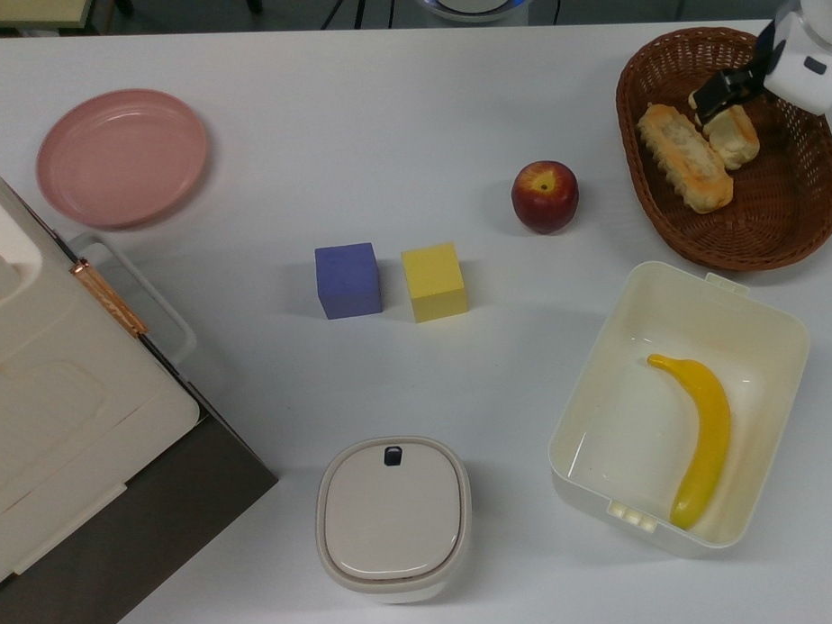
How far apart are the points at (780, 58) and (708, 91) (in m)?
0.13
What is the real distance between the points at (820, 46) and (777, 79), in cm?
4.8
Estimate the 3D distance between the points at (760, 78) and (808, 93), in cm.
10.5
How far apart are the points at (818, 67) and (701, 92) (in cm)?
15.4
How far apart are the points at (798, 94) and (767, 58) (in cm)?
8.4
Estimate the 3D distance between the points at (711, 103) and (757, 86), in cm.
5.1
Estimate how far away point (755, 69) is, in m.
0.82
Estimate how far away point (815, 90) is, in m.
0.73
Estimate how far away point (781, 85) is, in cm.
73.4
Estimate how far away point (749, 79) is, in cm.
83.3
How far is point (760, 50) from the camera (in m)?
0.81
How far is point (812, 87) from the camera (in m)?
0.73
